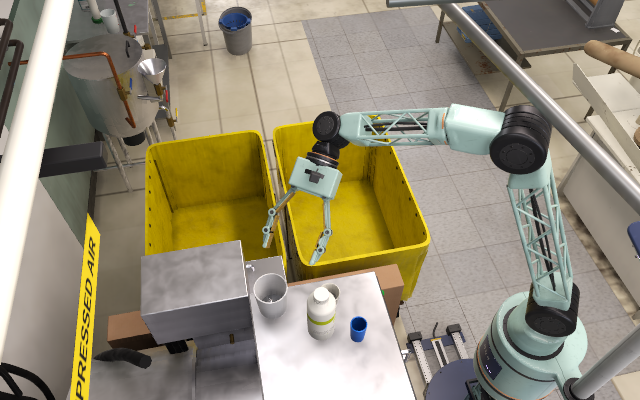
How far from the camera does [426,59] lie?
445.9 cm

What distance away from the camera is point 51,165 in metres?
0.66

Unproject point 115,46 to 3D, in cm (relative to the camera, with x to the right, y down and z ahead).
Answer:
(-114.0, -85.6, 286.5)

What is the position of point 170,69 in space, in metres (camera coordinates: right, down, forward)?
(-1.268, -1.107, 4.361)

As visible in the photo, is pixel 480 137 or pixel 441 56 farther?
pixel 441 56

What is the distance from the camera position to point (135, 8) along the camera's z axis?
3.37 metres

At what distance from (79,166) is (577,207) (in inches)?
129.73

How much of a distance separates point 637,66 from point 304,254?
2000mm

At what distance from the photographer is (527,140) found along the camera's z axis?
1.08 m

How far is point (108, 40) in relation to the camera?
9.544ft

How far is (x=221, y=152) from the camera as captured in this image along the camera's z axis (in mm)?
2818

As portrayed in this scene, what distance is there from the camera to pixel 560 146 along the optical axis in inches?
149.27

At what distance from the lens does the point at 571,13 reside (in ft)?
11.83

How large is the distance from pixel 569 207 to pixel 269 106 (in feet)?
7.54

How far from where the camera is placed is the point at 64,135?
10.087 feet

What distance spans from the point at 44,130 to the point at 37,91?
0.188 ft

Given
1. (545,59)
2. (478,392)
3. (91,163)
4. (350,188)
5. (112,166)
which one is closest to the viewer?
(91,163)

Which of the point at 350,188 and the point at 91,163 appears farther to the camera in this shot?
the point at 350,188

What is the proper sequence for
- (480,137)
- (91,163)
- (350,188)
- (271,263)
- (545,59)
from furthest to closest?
(545,59), (350,188), (271,263), (480,137), (91,163)

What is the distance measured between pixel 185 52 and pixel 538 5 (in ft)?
9.42

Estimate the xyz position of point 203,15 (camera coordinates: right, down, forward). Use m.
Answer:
(-1.108, -1.754, 4.887)

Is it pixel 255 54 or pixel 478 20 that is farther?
pixel 255 54

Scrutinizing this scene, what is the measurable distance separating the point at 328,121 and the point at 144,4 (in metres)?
2.63
